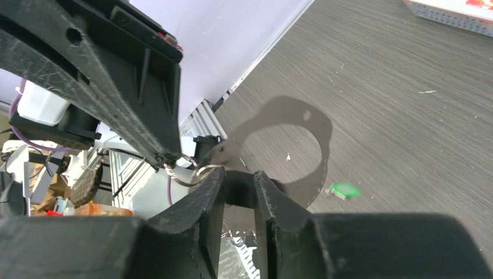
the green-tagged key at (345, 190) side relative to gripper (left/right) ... right
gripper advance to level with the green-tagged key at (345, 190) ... 15.5 centimeters
